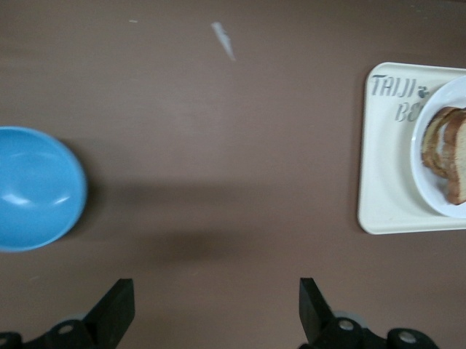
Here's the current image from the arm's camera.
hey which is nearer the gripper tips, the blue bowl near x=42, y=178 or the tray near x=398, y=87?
blue bowl
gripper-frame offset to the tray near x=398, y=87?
right by 0.264 m, up by 0.178 m and forward by 0.288 m
